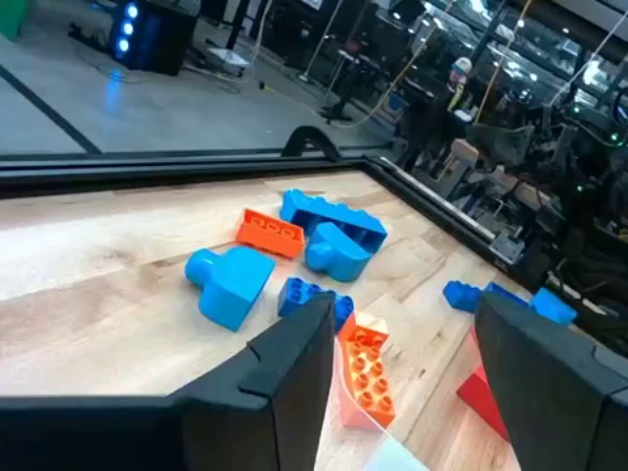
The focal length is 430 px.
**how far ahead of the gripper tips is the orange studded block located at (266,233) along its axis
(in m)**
Roughly 0.256 meters.

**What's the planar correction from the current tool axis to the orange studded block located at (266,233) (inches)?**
Move the gripper 3.9 inches left and 2.7 inches down.

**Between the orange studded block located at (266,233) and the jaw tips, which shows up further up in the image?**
In the image, the orange studded block located at (266,233) appears further up.

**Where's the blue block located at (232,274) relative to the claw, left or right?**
Pretty sure it's left.

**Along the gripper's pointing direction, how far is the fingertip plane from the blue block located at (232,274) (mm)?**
That'd be 164 millimeters.

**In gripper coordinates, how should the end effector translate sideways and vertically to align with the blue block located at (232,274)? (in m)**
To line the gripper up with the blue block located at (232,274) in its own frame, it should move 0.101 meters left and 0.065 meters down.

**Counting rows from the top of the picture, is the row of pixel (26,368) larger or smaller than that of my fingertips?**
The row number is larger for pixel (26,368).

